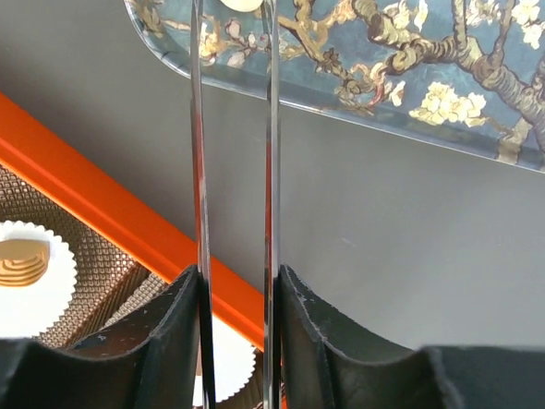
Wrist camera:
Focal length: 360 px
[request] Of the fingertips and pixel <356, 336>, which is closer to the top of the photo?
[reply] the fingertips
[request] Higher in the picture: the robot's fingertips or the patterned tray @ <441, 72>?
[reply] the patterned tray @ <441, 72>
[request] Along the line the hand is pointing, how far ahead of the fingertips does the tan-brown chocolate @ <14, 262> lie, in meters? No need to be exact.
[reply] 0.03 m
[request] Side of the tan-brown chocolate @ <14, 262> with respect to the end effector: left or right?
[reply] left
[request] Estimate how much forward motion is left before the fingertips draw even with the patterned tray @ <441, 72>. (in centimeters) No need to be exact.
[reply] 11 cm
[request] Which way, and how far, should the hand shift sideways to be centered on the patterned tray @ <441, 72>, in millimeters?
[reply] right 110 mm
